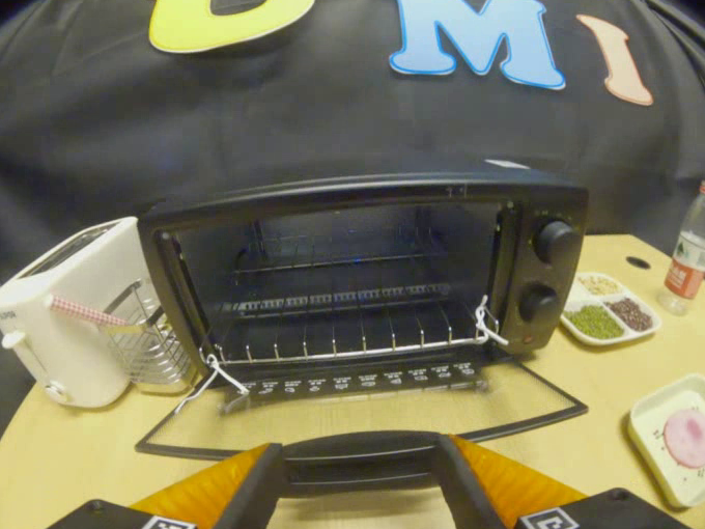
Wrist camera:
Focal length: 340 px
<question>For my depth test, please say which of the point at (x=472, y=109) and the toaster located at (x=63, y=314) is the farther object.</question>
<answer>The point at (x=472, y=109)</answer>
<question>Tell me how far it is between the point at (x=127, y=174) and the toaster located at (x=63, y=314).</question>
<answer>Around 38.3 cm</answer>
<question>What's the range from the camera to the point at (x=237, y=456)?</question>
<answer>Around 11.4 cm</answer>
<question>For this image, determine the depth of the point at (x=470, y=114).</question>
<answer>Around 50.3 cm</answer>
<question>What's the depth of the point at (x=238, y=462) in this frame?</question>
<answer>Around 10.9 cm</answer>
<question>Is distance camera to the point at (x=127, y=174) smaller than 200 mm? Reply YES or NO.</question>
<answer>NO</answer>
